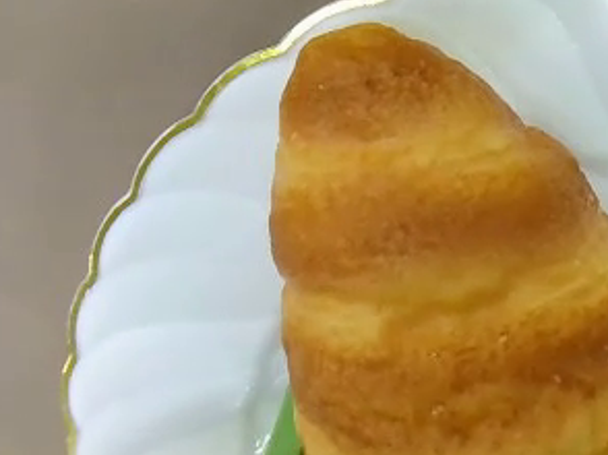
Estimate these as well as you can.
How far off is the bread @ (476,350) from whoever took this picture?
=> around 4.0 inches
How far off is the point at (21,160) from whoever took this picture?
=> around 6.3 inches
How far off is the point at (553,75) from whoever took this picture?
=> around 4.8 inches
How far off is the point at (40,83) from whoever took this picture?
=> around 6.0 inches
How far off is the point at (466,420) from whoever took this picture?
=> around 4.0 inches
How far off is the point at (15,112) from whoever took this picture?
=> around 6.2 inches
